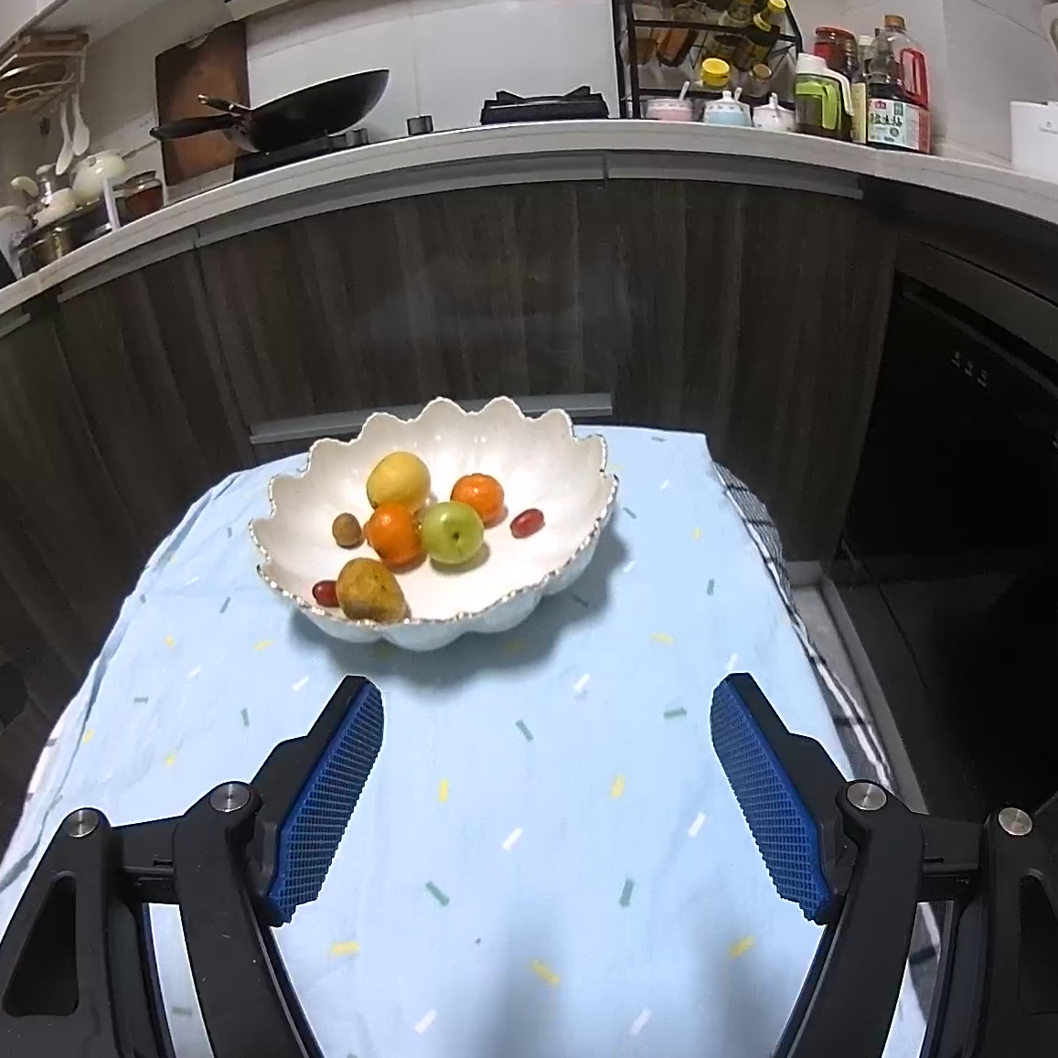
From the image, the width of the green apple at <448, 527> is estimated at 5 cm.
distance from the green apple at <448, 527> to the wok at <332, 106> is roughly 82 cm
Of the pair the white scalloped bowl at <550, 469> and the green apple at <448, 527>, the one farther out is the white scalloped bowl.
